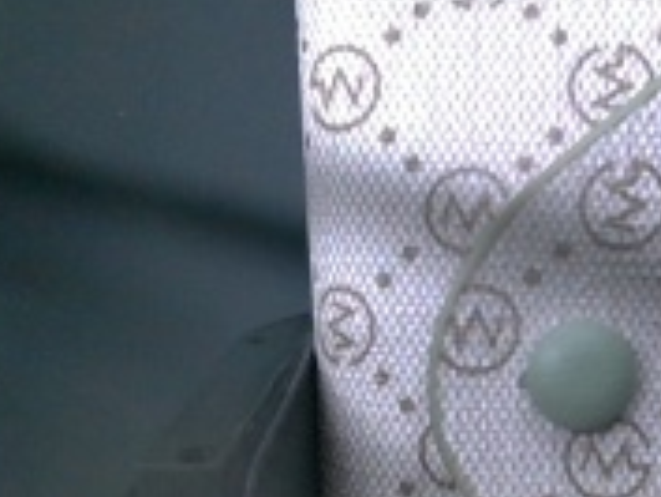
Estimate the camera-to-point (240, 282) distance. 14.4 centimetres
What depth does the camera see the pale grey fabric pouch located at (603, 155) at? 7.0 centimetres
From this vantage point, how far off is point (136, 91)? 16.1 centimetres
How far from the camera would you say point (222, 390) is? 8.2 centimetres
